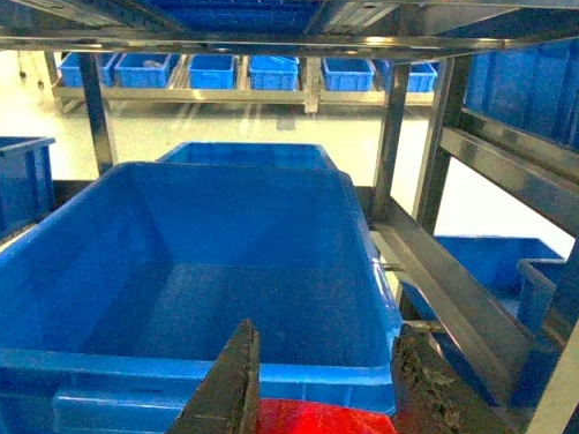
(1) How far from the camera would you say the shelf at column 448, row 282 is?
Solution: Looks like 74.8 cm.
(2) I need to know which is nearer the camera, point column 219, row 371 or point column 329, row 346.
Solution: Point column 219, row 371 is the nearer one.
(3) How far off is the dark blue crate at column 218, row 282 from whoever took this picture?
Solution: Roughly 67.2 cm.
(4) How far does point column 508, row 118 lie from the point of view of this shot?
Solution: Maybe 87.0 cm.
